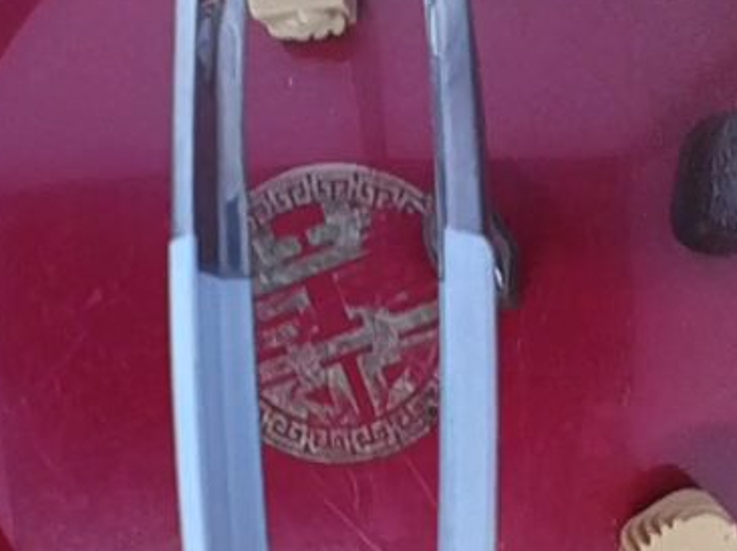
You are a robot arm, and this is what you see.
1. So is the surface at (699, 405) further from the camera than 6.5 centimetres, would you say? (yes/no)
yes
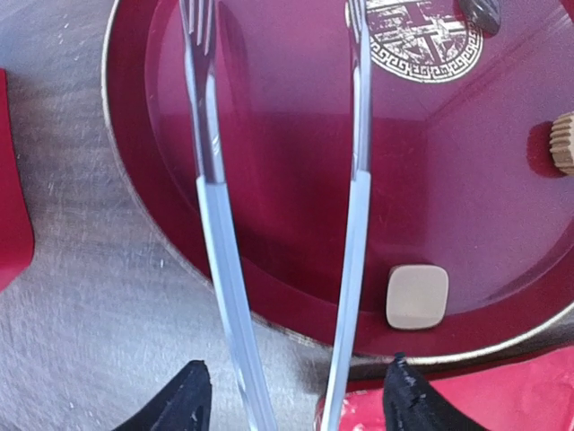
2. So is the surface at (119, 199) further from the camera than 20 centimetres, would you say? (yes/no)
no
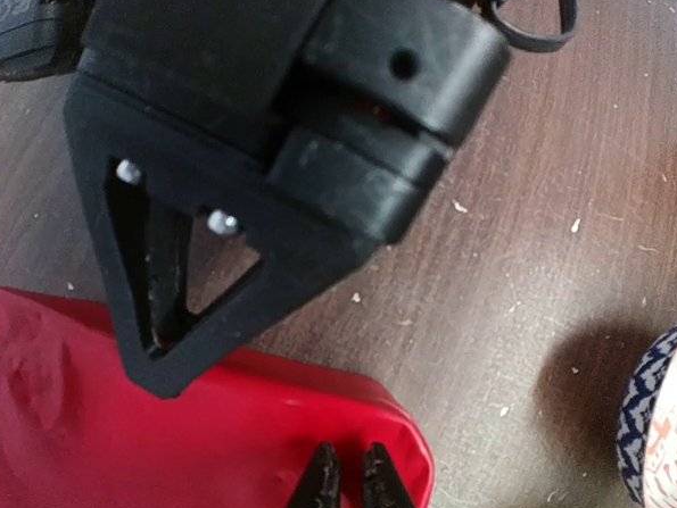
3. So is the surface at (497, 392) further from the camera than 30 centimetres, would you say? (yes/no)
no
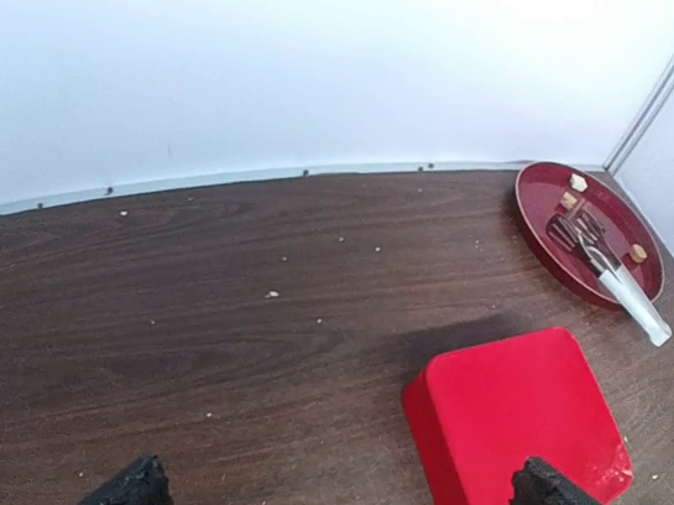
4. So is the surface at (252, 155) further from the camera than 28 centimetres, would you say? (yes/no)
yes
